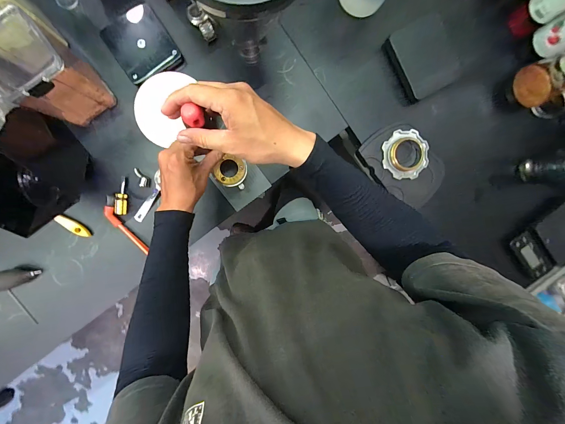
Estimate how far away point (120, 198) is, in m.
0.513
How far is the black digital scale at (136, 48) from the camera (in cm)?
50.1
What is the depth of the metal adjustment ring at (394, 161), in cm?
56.3
